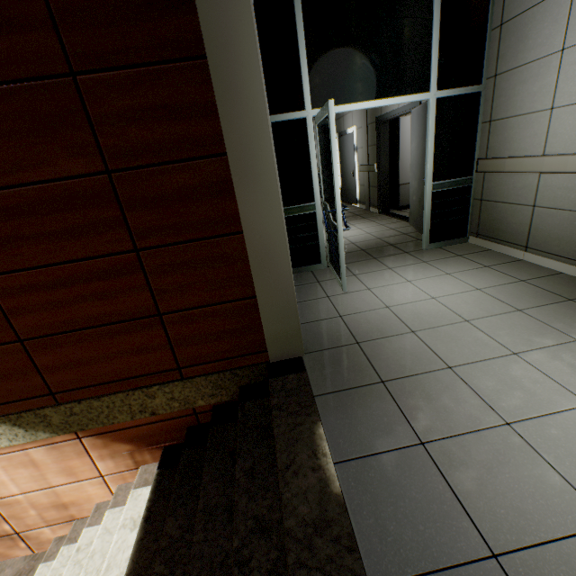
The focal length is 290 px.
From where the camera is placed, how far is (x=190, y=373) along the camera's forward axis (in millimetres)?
2389

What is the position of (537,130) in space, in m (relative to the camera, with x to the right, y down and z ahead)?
(2.70, -1.70, 3.12)

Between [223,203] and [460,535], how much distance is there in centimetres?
208

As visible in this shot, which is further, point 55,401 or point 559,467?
point 55,401

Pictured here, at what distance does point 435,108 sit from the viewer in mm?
3678

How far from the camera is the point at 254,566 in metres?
1.33

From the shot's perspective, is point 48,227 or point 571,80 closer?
point 48,227

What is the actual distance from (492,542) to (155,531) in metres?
2.05

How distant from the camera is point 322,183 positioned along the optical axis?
3828 mm

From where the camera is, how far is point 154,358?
2.29 metres

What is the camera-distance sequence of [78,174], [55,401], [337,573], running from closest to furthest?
[337,573]
[78,174]
[55,401]

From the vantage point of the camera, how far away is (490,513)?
48.7 inches

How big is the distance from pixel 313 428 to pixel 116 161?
79.7 inches

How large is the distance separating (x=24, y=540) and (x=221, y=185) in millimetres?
3973

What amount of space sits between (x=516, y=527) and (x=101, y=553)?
282cm

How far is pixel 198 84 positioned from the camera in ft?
5.46

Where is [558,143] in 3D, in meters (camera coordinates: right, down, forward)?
(2.76, -1.47, 2.94)

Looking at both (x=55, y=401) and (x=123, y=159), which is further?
(x=55, y=401)

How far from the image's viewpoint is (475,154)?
397cm

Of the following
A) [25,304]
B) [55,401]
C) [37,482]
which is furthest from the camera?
[37,482]

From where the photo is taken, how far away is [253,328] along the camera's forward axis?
230 centimetres

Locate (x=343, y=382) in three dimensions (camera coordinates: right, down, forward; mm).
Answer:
(400, 680, 2082)

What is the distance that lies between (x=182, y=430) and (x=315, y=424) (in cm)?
146
